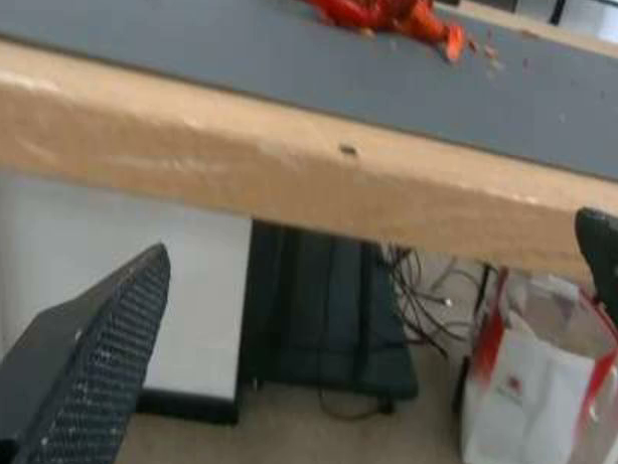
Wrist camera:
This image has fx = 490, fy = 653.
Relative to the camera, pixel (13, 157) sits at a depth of 15.3 cm.
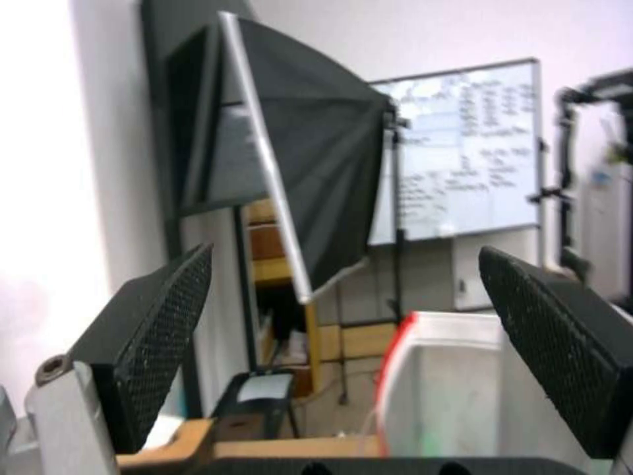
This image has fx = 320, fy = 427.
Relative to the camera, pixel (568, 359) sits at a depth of 7.8 cm.
